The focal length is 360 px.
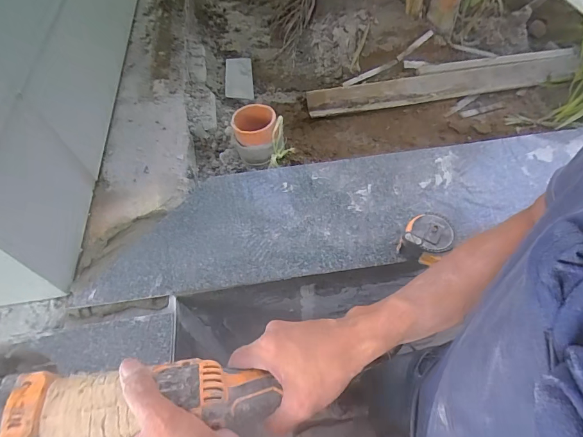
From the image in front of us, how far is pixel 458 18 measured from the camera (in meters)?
0.898

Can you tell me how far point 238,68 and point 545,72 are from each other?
778 millimetres

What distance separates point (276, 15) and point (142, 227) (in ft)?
2.950

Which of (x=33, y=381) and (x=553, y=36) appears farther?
(x=553, y=36)

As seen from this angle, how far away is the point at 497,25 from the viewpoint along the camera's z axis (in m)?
0.896

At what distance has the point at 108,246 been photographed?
22.47 inches

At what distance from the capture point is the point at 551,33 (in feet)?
3.415

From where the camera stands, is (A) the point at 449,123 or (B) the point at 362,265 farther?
(A) the point at 449,123

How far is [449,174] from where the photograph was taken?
23.85 inches

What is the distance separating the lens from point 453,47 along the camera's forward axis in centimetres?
88.9

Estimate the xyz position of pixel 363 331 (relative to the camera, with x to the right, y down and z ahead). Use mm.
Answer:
(69, 108, 341)

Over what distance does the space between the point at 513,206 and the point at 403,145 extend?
0.303 m

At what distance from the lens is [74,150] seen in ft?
2.205

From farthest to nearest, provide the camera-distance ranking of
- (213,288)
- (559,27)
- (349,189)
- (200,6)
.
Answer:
(200,6) → (559,27) → (349,189) → (213,288)

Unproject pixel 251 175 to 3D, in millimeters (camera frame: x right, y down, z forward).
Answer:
(-69, -75, 625)

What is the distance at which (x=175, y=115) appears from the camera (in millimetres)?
790

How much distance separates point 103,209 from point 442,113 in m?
0.760

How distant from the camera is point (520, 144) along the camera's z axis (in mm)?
641

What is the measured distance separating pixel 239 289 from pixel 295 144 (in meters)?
0.403

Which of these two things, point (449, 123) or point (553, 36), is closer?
point (449, 123)

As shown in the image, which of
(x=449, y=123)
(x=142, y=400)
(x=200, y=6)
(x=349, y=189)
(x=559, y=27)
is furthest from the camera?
(x=200, y=6)

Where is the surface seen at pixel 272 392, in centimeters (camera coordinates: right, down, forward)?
(-1.8, 16.9, 34.7)
